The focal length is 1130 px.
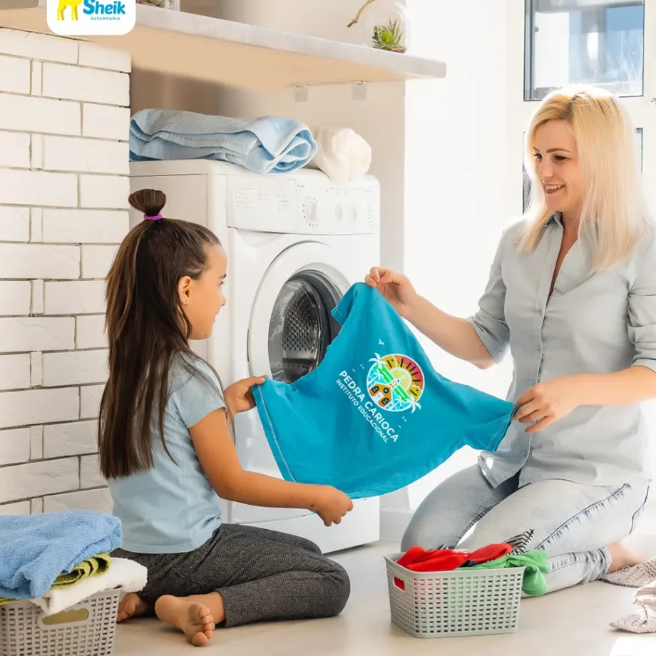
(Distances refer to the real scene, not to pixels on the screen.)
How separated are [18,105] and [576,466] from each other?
1.45 meters

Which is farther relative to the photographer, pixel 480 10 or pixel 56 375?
pixel 480 10

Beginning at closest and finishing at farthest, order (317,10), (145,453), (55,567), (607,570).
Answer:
(55,567)
(145,453)
(607,570)
(317,10)

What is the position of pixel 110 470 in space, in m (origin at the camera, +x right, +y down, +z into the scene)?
(-0.43, 0.28, 2.23)

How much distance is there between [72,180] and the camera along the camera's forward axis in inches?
100.0

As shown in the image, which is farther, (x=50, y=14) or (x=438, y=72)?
(x=438, y=72)

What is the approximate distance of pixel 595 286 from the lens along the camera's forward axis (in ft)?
8.12

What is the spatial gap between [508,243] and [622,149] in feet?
1.18

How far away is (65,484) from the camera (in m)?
2.55

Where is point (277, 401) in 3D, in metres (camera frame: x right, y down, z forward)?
(-0.11, 0.16, 2.45)

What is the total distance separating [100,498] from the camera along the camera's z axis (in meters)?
2.62

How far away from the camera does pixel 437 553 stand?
218 centimetres

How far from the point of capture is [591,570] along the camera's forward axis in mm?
2537

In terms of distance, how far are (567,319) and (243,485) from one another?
2.67 feet

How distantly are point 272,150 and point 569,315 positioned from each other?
2.62 feet

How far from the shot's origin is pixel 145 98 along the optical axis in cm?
329

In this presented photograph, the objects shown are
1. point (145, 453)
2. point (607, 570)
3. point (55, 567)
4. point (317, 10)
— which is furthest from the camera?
point (317, 10)

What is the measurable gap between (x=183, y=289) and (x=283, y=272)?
0.48 meters

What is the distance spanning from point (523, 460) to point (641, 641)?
58cm

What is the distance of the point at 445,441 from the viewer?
2464 mm

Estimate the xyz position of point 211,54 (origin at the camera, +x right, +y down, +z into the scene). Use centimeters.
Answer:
(-28, -65, 269)

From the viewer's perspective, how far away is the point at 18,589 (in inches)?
73.2

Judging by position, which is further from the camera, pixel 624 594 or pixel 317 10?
pixel 317 10
